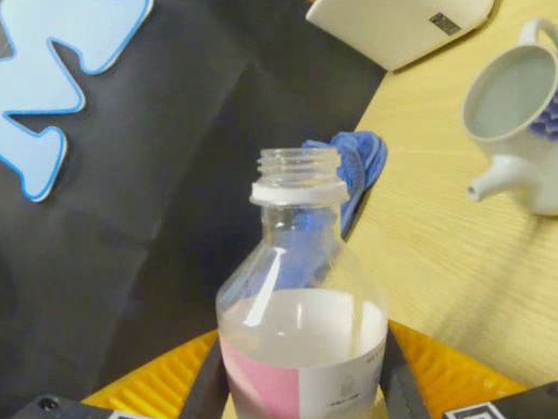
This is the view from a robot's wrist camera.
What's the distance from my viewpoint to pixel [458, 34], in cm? 30.4cm
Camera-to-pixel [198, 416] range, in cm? 8.4cm
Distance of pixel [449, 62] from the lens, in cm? 35.5cm
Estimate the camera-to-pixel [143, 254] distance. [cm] 50.9cm
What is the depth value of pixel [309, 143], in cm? 52.0cm
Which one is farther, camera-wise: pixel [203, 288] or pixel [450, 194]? pixel [203, 288]
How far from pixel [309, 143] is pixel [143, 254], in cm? 32.4cm
